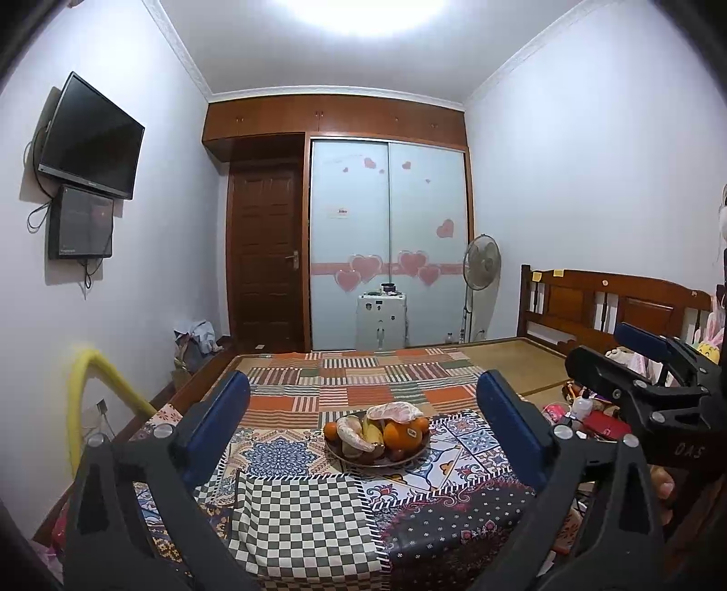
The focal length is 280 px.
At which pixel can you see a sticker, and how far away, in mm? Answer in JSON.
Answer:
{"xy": [413, 433], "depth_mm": 415}

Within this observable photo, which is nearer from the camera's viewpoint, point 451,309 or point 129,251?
point 129,251

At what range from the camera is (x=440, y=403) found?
3.162 ft

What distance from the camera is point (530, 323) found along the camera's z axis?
168.7cm

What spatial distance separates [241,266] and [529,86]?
313.2cm

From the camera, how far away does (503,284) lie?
203.1cm

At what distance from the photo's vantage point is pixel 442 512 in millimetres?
283

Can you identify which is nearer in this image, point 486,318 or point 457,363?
point 457,363

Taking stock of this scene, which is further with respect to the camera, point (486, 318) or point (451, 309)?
point (451, 309)

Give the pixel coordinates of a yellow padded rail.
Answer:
[77, 392]

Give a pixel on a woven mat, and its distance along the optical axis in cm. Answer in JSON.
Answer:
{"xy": [523, 359], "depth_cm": 134.1}

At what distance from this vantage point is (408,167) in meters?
2.335

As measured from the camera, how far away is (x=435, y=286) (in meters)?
2.462

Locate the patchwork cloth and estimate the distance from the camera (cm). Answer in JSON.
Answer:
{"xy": [318, 514], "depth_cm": 29.1}

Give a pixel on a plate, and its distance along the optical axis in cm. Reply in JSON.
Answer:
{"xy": [411, 457], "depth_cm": 39.1}

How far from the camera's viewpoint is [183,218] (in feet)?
6.158

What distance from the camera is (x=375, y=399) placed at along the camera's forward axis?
101.5 centimetres

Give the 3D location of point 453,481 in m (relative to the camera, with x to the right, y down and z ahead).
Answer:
(0.141, 0.296, 0.350)

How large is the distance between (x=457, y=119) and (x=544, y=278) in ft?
6.139

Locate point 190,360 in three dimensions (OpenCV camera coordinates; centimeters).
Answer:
(-125.5, 48.6, 169.9)

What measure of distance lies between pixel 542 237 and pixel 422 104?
5.802ft

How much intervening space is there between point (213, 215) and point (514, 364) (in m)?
2.938
